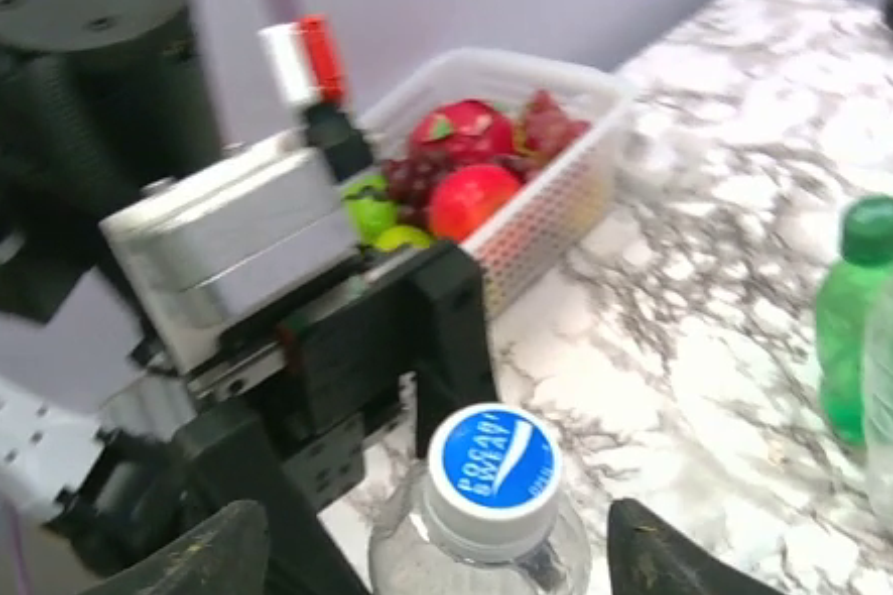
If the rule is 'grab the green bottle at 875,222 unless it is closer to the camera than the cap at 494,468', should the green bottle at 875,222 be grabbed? yes
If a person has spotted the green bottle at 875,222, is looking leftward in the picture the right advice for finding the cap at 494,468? yes
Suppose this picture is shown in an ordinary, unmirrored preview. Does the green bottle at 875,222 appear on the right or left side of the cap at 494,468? right
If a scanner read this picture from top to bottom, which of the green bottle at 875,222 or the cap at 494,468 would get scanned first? the green bottle
